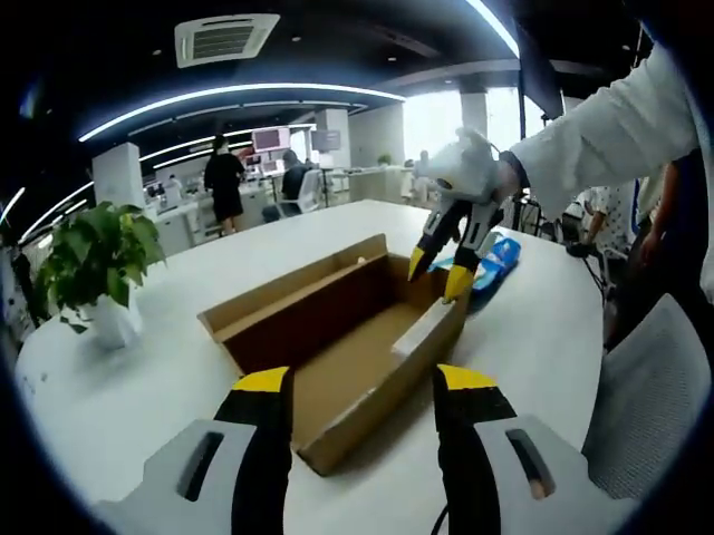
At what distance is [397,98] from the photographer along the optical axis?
4513 mm

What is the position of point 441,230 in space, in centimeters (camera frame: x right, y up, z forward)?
(9.7, 4.6, 29.1)

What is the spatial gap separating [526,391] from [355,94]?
6.137 m

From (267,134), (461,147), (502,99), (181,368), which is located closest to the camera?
(461,147)

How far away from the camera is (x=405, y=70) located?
132.03 inches

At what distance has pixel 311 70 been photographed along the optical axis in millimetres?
3095

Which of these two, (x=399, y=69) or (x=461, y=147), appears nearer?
(x=461, y=147)

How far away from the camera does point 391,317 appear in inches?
14.73

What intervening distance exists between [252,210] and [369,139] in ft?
14.391

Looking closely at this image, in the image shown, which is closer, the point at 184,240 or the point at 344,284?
the point at 344,284

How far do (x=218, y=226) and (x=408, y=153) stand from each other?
4484 mm

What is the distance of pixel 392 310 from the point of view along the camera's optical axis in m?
0.390

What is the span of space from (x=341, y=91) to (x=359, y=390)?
5.842 metres

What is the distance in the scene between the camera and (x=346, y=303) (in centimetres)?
34.1

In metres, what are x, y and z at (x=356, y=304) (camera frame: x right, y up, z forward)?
(-0.014, -0.059, 0.357)

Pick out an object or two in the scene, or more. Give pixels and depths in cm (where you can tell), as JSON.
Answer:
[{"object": "potted plant", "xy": [95, 261]}, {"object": "open brown shoe box", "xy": [301, 327], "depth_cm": 29.0}, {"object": "blue soft packet", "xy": [498, 260], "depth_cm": 45.9}, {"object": "grey chair", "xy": [647, 401]}]

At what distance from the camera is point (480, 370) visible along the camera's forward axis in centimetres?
25.8

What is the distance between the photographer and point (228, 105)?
3.397m
